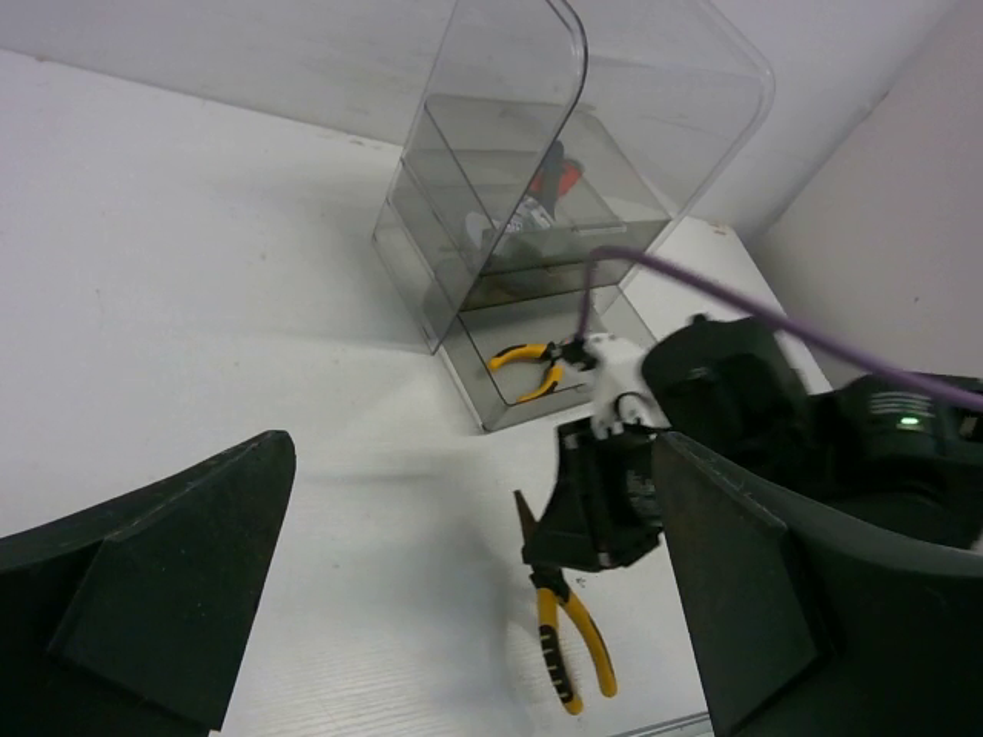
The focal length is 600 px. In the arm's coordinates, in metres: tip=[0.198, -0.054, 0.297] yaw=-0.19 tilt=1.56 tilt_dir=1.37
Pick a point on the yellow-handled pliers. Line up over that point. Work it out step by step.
Yellow-handled pliers: at (555, 594)
Where the gripper would land: (287, 685)
Offset right in the image ≈ 0.172 m
Offset up in the image ≈ 0.067 m
Image right, in the arm's axes = (cos(yaw), sin(yaw)) = (cos(-0.19), sin(-0.19)) = (0.982, -0.189)
Image up, in the arm's axes = (-sin(yaw), cos(yaw)) = (0.189, 0.982)
Move = offset right · image right + offset up · image up = 0.172 · (0.982, -0.189) + 0.067 · (0.189, 0.982) = (0.182, 0.033) m
Goal = tip + move = (0.198, -0.054) + (0.182, 0.033) = (0.380, -0.021) m
Distance to move = √(0.182² + 0.033²) = 0.185 m
Already lined up (within 0.02 m)? 0.185 ≥ 0.02, so no
